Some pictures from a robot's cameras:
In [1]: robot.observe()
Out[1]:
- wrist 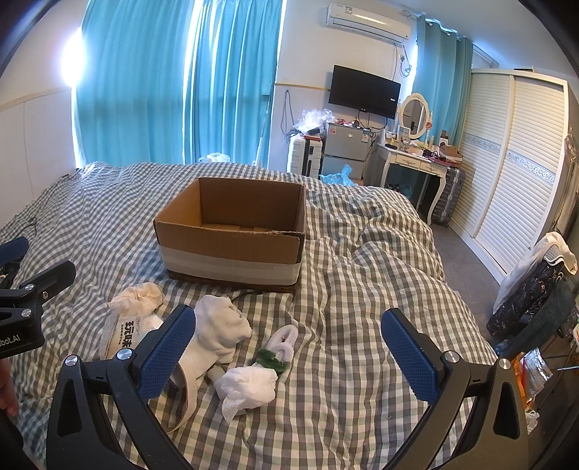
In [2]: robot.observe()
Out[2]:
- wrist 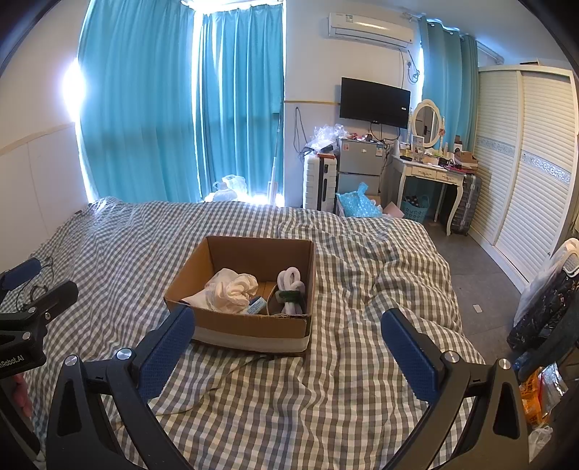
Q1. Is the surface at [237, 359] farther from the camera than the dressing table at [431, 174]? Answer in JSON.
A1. {"answer": false}

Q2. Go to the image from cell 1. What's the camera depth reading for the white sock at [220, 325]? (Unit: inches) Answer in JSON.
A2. {"answer_in": 9.0}

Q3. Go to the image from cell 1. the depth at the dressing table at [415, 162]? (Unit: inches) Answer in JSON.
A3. {"answer_in": 69.9}

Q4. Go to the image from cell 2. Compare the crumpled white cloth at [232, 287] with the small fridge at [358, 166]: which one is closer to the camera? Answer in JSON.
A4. {"answer": "crumpled white cloth"}

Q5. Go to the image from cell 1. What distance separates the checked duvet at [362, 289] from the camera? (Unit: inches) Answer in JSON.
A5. {"answer_in": 13.6}

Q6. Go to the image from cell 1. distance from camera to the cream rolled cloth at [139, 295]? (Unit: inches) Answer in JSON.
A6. {"answer_in": 10.2}

